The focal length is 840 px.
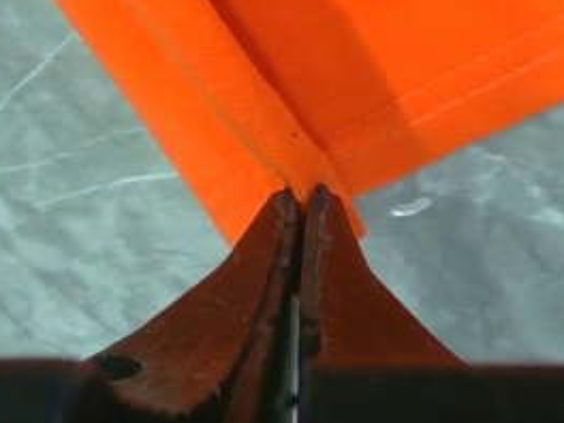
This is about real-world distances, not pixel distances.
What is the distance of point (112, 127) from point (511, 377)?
164mm

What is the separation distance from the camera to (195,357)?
0.265 ft

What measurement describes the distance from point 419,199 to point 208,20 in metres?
0.066

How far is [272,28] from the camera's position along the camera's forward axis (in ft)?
0.567

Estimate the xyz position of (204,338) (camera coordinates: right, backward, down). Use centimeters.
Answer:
(-0.8, -8.7, 1.2)

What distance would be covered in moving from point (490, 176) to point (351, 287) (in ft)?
0.324

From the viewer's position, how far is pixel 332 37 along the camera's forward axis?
0.173m

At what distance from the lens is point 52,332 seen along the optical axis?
21.5cm

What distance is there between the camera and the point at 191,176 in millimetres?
186

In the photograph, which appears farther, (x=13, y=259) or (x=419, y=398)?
(x=13, y=259)

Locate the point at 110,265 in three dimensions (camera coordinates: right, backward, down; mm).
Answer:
(-41, -206, 12)

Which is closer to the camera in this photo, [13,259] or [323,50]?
[323,50]

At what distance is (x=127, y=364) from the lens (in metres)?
0.078

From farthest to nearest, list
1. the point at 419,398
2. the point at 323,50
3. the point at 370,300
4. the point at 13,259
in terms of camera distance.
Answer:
the point at 13,259 > the point at 323,50 > the point at 370,300 > the point at 419,398

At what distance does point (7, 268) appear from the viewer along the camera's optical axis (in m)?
0.208

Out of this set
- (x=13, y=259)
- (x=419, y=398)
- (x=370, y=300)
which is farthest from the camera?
(x=13, y=259)

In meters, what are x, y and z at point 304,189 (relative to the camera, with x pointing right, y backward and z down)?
(0.004, -0.164, -0.005)

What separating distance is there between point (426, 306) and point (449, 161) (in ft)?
0.126

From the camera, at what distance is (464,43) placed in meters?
0.173

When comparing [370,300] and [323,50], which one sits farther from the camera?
[323,50]

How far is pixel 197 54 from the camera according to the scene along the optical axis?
159mm

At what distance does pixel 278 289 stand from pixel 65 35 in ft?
0.337
